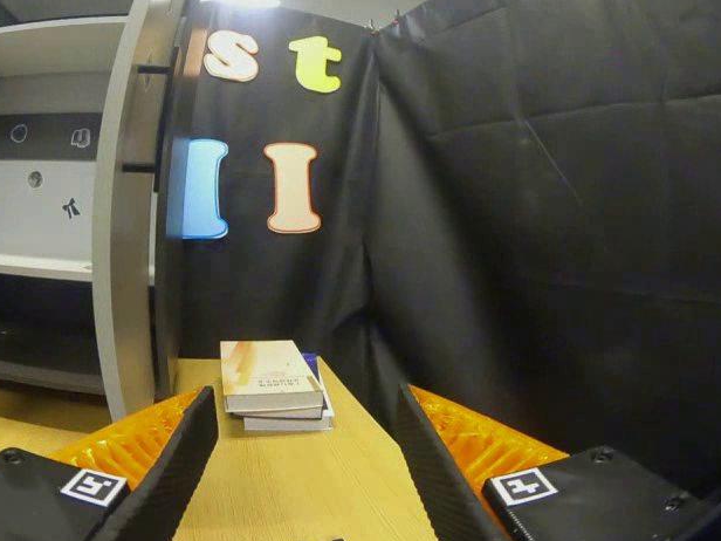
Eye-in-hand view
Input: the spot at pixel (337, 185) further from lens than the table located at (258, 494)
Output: yes
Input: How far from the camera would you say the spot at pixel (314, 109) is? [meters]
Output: approximately 1.093 m
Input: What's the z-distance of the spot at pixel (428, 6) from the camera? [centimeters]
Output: approximately 91.3 cm
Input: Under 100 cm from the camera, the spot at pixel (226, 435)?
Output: yes
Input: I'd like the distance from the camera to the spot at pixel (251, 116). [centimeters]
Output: approximately 97.1 cm
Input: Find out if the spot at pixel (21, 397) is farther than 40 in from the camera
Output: no
